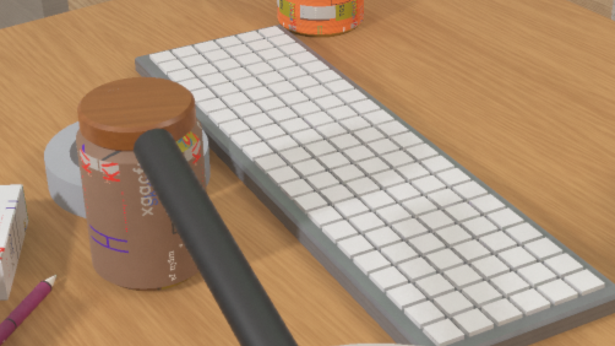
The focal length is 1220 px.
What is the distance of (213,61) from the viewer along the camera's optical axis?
951mm

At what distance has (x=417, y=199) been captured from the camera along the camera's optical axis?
768mm

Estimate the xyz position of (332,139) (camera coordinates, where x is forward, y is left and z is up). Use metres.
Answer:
(0.838, -0.017, 0.023)

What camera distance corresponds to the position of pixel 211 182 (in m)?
0.824

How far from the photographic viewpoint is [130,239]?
27.27 inches

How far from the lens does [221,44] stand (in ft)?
3.202

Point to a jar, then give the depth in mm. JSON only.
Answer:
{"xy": [121, 188], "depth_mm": 675}

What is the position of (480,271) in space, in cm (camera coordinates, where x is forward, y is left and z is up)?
(70.0, -10.0, -5.7)

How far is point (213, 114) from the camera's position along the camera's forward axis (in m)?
0.872

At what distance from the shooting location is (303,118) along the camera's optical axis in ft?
2.858

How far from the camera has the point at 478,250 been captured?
71.7 centimetres
